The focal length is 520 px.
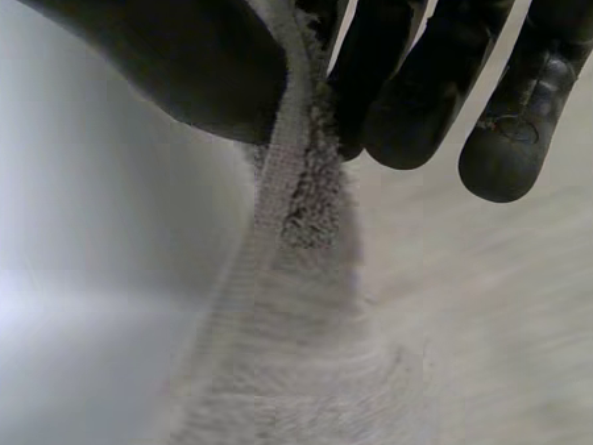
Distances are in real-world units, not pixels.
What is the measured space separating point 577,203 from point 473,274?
0.426ft

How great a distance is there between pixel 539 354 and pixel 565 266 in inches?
3.73

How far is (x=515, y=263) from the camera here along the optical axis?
0.535 metres

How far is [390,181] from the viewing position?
612 millimetres

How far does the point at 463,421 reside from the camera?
555 mm

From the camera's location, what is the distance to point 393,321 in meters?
0.602

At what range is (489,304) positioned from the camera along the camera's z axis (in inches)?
21.54

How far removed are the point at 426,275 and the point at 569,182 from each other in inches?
7.19

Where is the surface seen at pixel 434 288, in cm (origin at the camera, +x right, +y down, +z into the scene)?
(15.5, 7.5, 57.9)

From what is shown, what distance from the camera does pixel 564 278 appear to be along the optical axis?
20.11 inches

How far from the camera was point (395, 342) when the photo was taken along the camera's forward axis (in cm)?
60.0

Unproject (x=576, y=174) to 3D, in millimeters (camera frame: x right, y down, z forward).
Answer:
(287, -49, 509)

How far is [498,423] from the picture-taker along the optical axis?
0.537m

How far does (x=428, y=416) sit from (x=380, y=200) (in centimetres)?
25.1

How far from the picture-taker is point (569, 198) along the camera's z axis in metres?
0.511

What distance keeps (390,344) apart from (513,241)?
0.182 meters

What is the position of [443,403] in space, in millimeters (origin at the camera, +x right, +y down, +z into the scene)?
(162, 199, 567)
